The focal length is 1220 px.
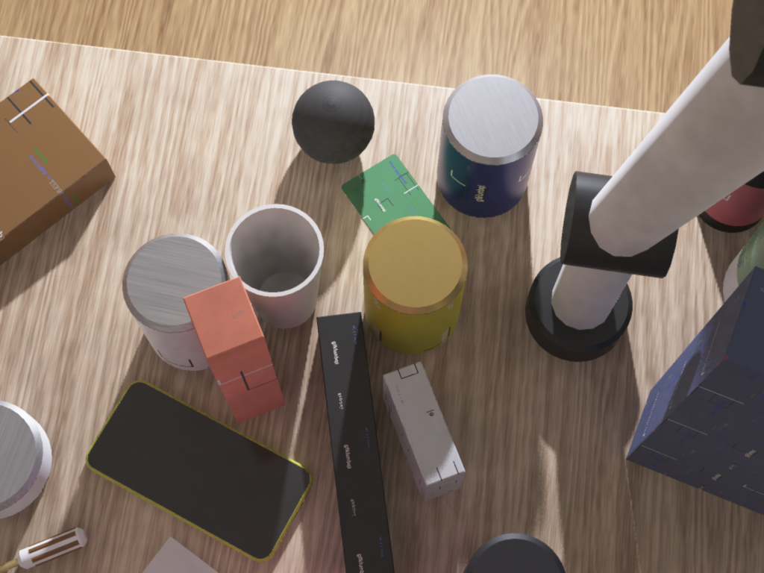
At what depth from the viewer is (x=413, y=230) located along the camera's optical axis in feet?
2.85

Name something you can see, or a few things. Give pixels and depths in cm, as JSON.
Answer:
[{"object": "can", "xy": [413, 284], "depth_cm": 85.5}, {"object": "ball", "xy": [333, 121], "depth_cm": 94.8}]

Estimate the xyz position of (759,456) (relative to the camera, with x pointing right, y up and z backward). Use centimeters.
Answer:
(24.3, -10.9, -78.8)

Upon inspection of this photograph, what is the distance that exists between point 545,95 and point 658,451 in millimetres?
1033

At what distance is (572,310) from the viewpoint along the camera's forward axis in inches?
35.10

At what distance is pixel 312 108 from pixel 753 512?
1.488ft

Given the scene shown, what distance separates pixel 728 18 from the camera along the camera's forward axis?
73.34 inches

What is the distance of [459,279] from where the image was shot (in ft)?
2.81

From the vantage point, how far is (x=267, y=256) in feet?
3.08

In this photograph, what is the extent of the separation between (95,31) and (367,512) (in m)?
1.20

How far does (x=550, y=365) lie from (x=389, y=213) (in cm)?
17.9

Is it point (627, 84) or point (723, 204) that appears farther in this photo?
point (627, 84)

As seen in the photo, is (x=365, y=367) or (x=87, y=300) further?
(x=87, y=300)

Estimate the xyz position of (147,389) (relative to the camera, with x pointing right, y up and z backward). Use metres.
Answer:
(-0.179, -0.078, -0.936)

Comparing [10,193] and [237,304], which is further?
[10,193]

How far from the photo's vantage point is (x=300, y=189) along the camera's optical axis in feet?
3.28

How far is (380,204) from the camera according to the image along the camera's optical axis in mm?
993

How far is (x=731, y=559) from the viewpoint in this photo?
90.2 centimetres
